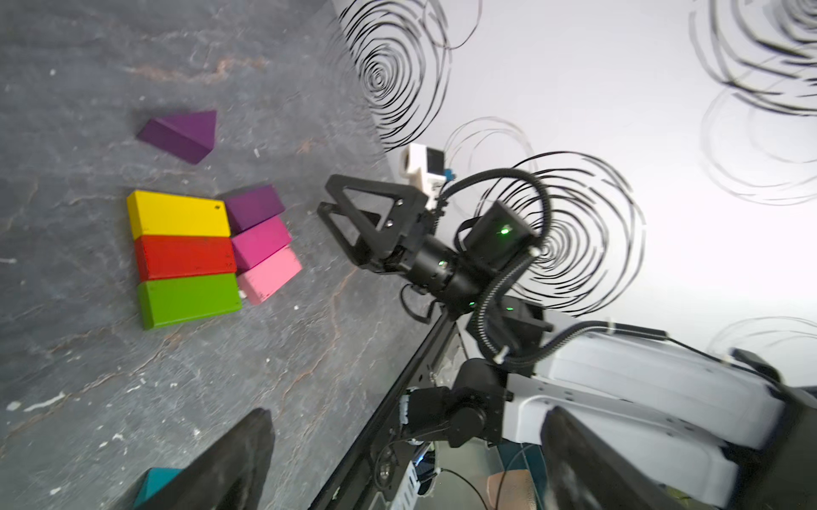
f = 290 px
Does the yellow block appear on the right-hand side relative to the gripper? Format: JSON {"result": false}
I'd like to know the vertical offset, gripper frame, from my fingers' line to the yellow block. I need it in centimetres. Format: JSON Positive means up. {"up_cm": 2}
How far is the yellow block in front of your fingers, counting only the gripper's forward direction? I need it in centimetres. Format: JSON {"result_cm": 14}
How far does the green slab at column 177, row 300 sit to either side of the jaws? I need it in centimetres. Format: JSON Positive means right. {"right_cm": -16}
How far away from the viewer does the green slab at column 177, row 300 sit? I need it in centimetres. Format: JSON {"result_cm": 20}
